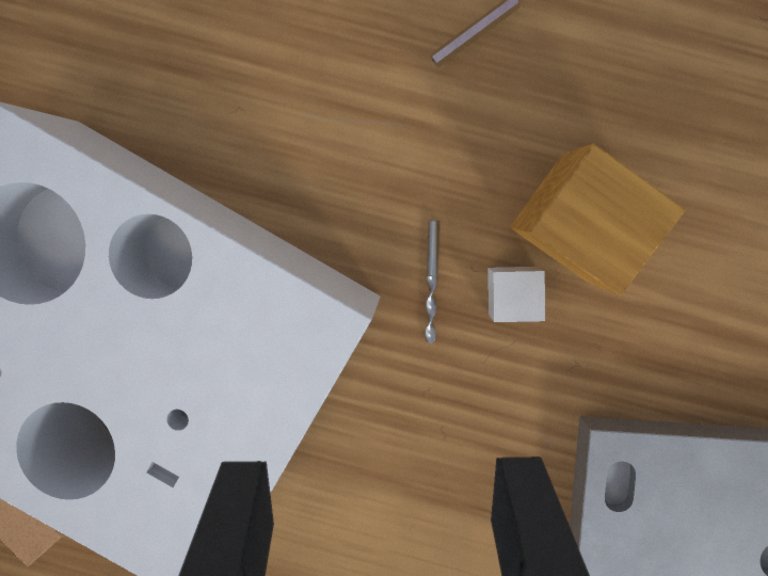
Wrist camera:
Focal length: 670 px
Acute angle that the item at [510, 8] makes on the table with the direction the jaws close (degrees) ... 35
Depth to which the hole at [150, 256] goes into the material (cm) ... 4
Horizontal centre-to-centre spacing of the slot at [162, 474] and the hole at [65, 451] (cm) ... 4
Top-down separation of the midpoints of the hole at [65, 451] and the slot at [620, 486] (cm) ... 24
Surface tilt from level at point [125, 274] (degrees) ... 90
